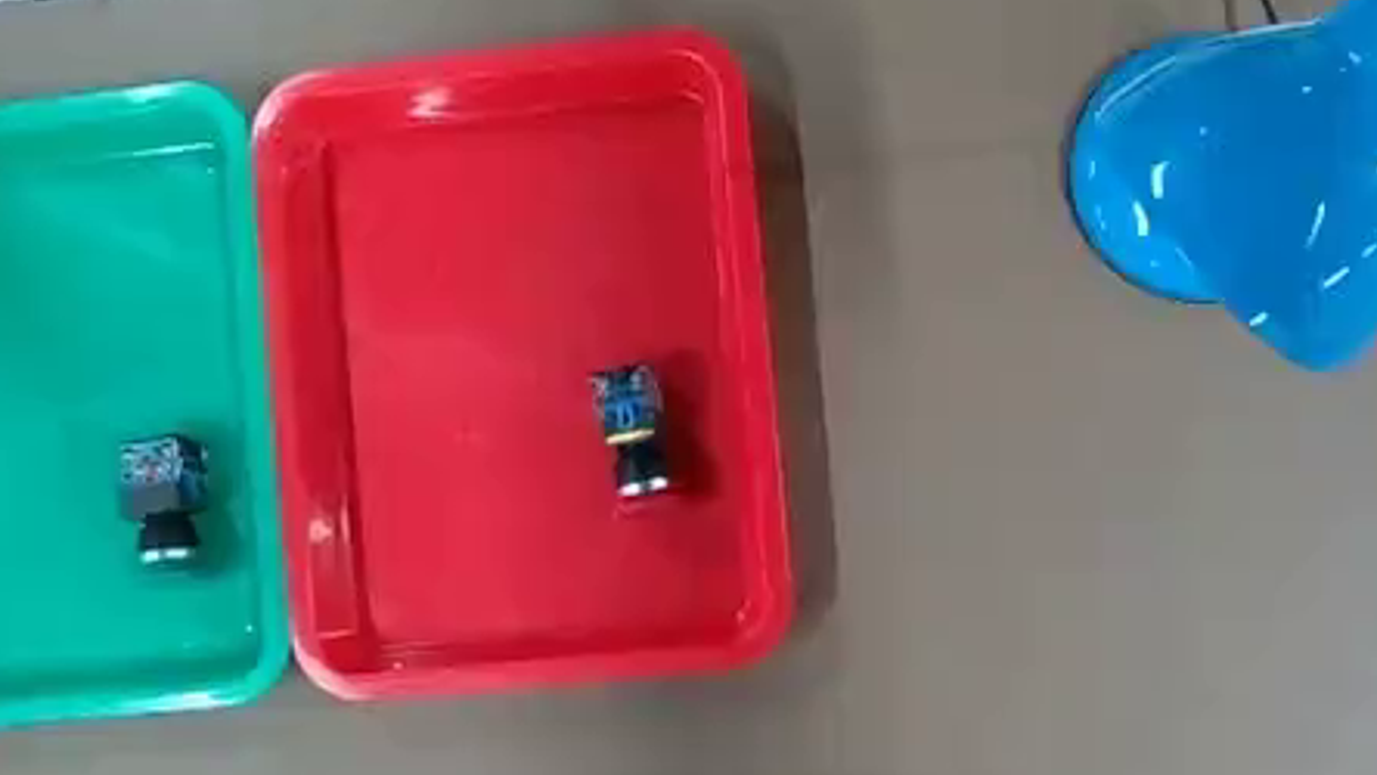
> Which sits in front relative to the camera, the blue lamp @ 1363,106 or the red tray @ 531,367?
blue lamp
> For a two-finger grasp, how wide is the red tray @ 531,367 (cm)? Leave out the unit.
26.6
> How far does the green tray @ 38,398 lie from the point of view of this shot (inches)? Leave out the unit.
26.2
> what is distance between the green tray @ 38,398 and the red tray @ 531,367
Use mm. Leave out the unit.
281
